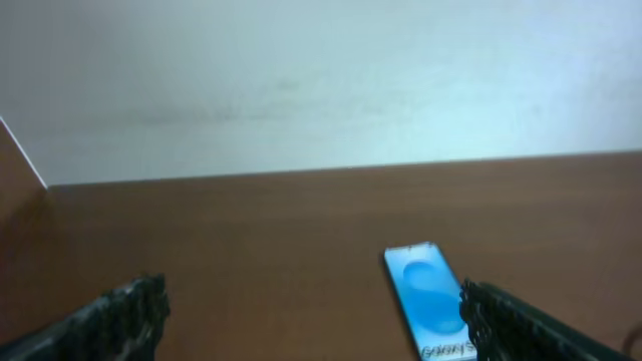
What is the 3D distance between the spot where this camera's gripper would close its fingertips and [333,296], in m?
0.31

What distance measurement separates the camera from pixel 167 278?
431mm

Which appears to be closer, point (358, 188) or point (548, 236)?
point (548, 236)

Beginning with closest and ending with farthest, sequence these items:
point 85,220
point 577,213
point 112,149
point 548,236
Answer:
point 548,236, point 577,213, point 85,220, point 112,149

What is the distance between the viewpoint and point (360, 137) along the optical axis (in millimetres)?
620

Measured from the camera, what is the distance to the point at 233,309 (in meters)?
0.38

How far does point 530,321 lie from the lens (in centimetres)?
7.1

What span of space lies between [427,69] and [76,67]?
595 millimetres

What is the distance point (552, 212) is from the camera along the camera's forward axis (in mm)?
496

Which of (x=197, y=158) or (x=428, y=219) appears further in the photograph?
(x=197, y=158)

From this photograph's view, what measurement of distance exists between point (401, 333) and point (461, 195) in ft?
0.95

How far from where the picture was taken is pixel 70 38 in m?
0.52

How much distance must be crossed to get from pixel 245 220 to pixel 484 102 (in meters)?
0.47

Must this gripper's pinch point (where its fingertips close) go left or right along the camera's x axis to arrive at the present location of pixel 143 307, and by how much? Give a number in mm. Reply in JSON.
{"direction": "left", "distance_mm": 45}

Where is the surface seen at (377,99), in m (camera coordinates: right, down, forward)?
(0.100, -0.145, 0.581)

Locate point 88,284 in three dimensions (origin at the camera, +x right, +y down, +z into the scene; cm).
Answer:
(-31.0, 13.7, 42.9)

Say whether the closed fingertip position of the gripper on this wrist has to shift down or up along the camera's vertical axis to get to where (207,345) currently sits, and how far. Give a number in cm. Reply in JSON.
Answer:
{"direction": "down", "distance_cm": 14.2}

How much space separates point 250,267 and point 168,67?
36.5cm

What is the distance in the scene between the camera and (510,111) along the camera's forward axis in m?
0.59

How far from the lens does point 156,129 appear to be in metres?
0.61

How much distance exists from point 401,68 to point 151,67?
423mm

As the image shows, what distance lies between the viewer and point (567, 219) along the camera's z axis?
481 millimetres

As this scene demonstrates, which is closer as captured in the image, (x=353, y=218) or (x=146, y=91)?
(x=353, y=218)

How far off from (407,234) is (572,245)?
0.22 m

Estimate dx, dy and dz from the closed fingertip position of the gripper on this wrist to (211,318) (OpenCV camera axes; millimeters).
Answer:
(-127, 125, 279)

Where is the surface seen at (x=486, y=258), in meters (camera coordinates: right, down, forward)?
(0.216, 0.101, 0.426)

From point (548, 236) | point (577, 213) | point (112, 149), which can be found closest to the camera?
point (548, 236)
